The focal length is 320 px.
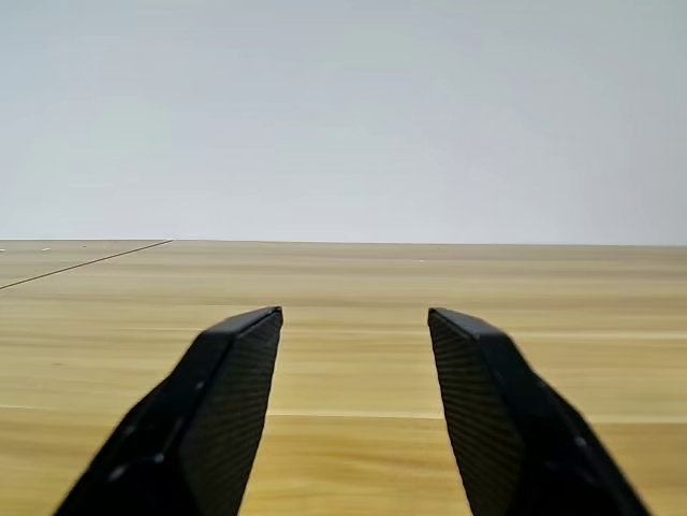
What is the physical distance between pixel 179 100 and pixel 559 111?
631 mm

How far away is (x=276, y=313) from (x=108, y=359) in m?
0.233

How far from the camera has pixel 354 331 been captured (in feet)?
0.990

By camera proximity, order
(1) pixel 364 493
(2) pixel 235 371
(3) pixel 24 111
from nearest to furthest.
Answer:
(2) pixel 235 371, (1) pixel 364 493, (3) pixel 24 111

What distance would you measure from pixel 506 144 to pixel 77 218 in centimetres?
78.6

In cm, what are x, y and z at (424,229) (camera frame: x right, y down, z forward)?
(14.3, -9.1, 60.6)

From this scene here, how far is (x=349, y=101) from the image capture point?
21.11 inches

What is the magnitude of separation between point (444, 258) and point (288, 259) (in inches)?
10.59

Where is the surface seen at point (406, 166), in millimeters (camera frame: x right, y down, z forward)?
(102, -196, 570)

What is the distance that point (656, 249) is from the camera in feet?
2.017

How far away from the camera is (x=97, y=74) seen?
0.530 m

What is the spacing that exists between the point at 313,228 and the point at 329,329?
336mm

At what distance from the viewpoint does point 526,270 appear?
0.506 metres

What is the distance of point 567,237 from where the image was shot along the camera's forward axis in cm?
61.0

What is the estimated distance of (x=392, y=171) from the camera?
22.54 inches

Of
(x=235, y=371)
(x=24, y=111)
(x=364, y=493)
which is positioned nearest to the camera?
(x=235, y=371)

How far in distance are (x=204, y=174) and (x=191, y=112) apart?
10.0 centimetres

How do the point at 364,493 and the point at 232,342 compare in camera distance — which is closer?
the point at 232,342

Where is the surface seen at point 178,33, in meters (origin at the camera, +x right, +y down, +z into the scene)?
(-0.267, -0.385, 0.511)

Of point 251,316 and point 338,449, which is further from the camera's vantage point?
point 338,449

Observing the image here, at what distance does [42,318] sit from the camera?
0.319 m

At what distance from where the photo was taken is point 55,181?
585mm

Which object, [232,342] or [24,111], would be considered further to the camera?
[24,111]
